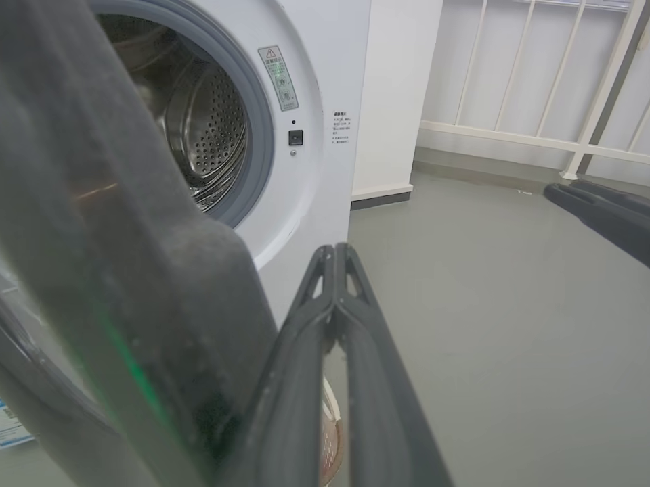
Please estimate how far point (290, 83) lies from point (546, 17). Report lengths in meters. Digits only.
1.120
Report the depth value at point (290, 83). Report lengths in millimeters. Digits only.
442
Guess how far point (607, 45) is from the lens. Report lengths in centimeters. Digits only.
97.1
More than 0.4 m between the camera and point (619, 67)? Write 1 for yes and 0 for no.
1
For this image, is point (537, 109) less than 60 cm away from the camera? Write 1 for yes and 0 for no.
0
